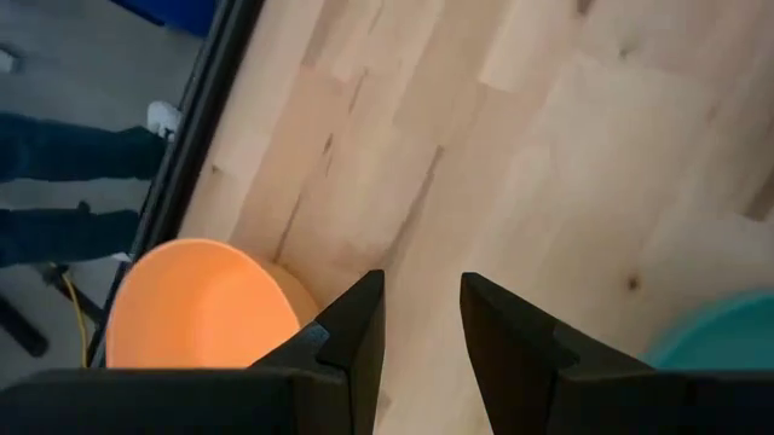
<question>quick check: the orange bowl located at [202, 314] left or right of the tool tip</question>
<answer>To line up with the orange bowl located at [202, 314], the gripper must shift left.</answer>
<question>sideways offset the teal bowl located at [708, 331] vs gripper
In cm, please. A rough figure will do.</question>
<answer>Lining my fingers up with the teal bowl located at [708, 331] takes a sideways move of 13 cm right.</answer>
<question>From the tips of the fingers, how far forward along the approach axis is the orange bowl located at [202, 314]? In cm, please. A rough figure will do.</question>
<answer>The forward distance from the fingertips along the approach axis to the orange bowl located at [202, 314] is 18 cm.</answer>
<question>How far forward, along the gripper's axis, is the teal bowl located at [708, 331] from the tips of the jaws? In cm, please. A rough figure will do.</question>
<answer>The fingertips would draw even with the teal bowl located at [708, 331] after a forward move of 5 cm.</answer>
